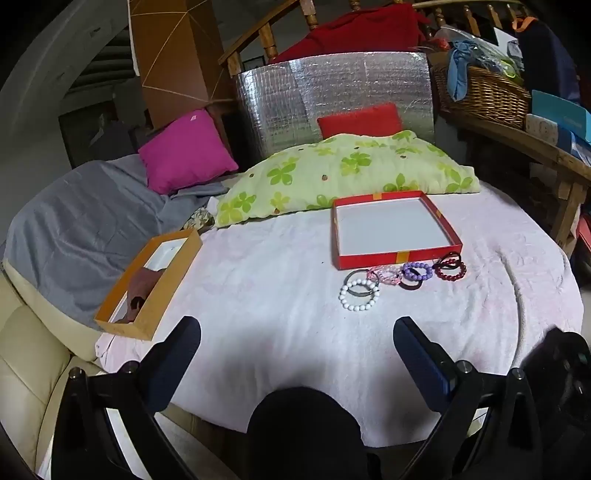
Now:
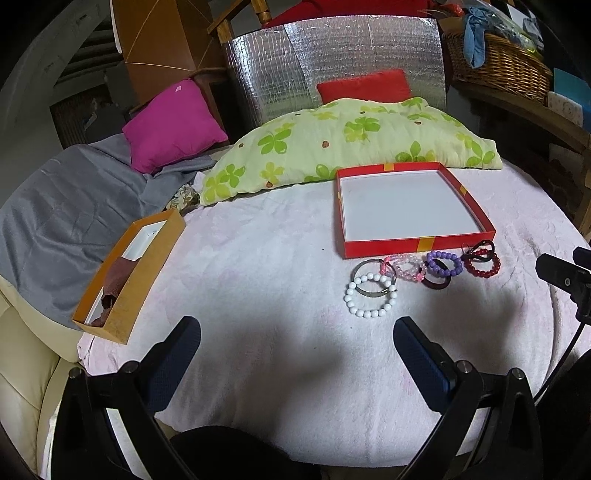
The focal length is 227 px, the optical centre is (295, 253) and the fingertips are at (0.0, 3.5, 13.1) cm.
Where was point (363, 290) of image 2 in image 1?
[353, 291]
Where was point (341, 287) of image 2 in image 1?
[336, 290]
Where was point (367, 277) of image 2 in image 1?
[356, 282]
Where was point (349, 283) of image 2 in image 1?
[343, 286]
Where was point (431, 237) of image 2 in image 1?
[407, 251]
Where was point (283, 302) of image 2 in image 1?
[292, 302]
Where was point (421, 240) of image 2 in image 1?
[399, 254]
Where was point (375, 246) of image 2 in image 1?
[363, 259]
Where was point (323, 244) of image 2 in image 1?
[323, 259]
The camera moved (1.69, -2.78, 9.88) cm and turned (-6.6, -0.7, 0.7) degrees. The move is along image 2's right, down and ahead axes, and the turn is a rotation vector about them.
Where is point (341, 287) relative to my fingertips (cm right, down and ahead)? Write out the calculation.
Same point in image 1: (336, 290)
Lens distortion: small
Corrected for the turn = (336, 290) rotated by (6.6, 0.7, -0.7) degrees = (339, 263)
Shift in y = 263 − 287 = -24 px
Pixels from centre = 263 − 253 = 10 px
Depth = (focal length × move down − pixels from centre × move ahead) / shift = (227 × (-2.78) − 10 × 9.88) / (-24) = (-631.06 − 98.8) / (-24) = -729.86 / (-24) = 30.4 cm
Right of the camera ≈ 6.3 cm
Down from the camera ≈ 4.7 cm
From the fingertips = (right, down, depth) − fingertips = (6.3, 4.7, 30.4) − (0.0, 3.5, 13.1) = (6.3, 1.2, 17.3) cm
Between the fingers? no
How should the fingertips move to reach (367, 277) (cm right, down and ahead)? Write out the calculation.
Same point in image 1: (356, 282)
Lens distortion: small
Corrected for the turn = (356, 282) rotated by (6.6, 0.7, -0.7) degrees = (359, 255)
Shift in y = 255 − 277 = -22 px
Pixels from centre = 255 − 253 = 2 px
Depth = (focal length × move down − pixels from centre × move ahead) / shift = (227 × (-2.78) − 2 × 9.88) / (-22) = (-631.06 − 19.76) / (-22) = -650.82 / (-22) = 29.6 cm
Right of the camera ≈ 9.8 cm
Down from the camera ≈ 3.2 cm
From the fingertips = (right, down, depth) − fingertips = (9.8, 3.2, 29.6) − (0.0, 3.5, 13.1) = (9.8, -0.3, 16.5) cm
Between the fingers? no
